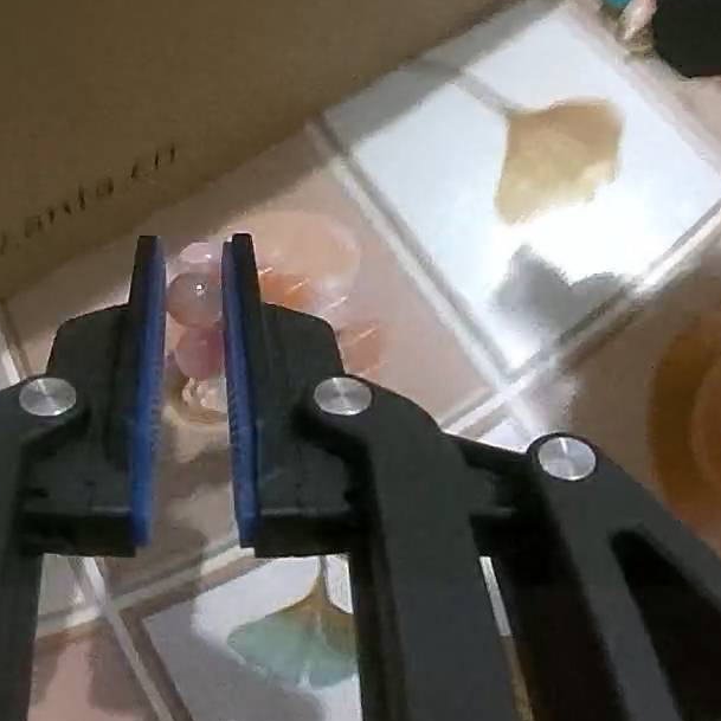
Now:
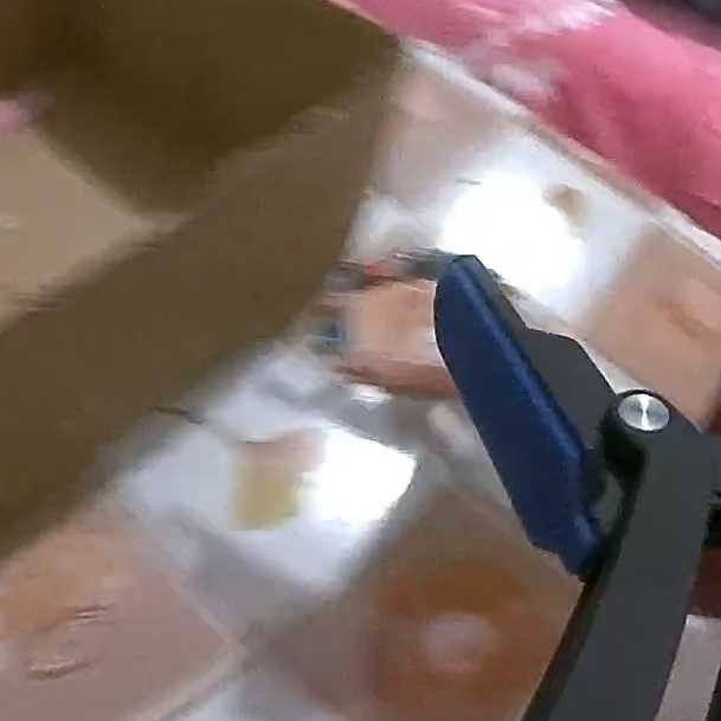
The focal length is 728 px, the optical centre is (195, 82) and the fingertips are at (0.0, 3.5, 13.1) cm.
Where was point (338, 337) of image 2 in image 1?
[627, 2]
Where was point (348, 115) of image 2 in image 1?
out of view
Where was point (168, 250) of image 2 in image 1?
out of view
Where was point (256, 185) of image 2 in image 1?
out of view
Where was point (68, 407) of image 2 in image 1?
[298, 22]
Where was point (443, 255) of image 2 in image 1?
out of view
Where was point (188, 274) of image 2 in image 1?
out of view
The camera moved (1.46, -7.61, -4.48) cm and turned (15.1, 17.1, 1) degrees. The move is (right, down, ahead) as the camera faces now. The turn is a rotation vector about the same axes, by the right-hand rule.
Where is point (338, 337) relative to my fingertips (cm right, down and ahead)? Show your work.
Match in image 1: (627, 2)
Lens distortion: too large to triangulate
Estimated depth ≈ 29.2 cm
Right of the camera ≈ 6.1 cm
Down from the camera ≈ 10.8 cm
Offset = (right, down, depth) − fingertips = (6.1, 10.8, 29.2) − (0.0, 3.5, 13.1) = (6.1, 7.3, 16.1) cm
Between the fingers? no
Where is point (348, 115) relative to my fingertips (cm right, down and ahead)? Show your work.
Match in image 1: out of view, so can't triangulate
Estimated depth ≈ 24.2 cm
Right of the camera = (x − centre x) × depth ÷ focal length = (348 − 195) × 24.2 ÷ 728 = 5.1 cm
Down from the camera = (y − centre y) × depth ÷ focal length = (115 − 82) × 24.2 ÷ 728 = 1.1 cm
Offset = (right, down, depth) − fingertips = (5.1, 1.1, 24.2) − (0.0, 3.5, 13.1) = (5.1, -2.4, 11.1) cm
Between the fingers? no
